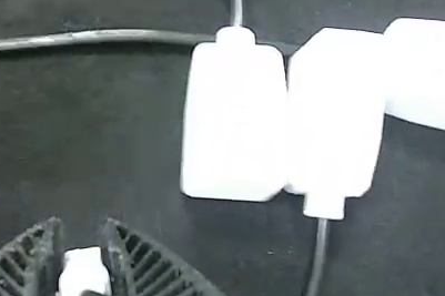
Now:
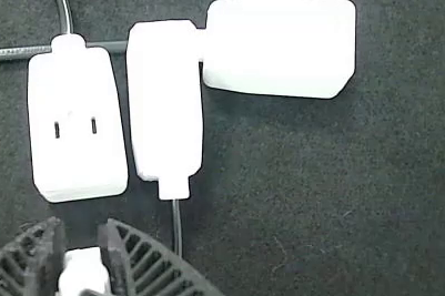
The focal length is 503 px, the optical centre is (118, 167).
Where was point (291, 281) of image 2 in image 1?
out of view
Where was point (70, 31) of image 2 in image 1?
[239, 24]
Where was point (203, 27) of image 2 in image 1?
hidden
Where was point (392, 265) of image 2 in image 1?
out of view
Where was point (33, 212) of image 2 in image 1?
[166, 204]
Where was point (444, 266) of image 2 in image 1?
out of view
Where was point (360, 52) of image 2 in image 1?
out of view
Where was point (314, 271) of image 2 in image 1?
out of view
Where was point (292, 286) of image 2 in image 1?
out of view
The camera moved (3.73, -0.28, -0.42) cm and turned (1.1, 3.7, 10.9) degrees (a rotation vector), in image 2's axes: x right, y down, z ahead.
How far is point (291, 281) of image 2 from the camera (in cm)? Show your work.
In image 1: out of view, so can't triangulate
Estimated depth ≈ 17.1 cm
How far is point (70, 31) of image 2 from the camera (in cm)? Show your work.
In image 1: (239, 24)
Lens distortion: small
Without the rotation = (239, 24) rotated by (-1.1, -3.7, -10.9) degrees = (177, 19)
Shift in x = 177 - 70 = 107 px
Pixels from centre = 177 - 118 = 59 px
Depth = (focal length · move right - pixels from centre · move ahead) / shift = (503 · 3.73 - 59 · (-0.42)) / 107 = (1876.19 - (-24.78)) / 107 = 1900.97 / 107 = 17.8 cm
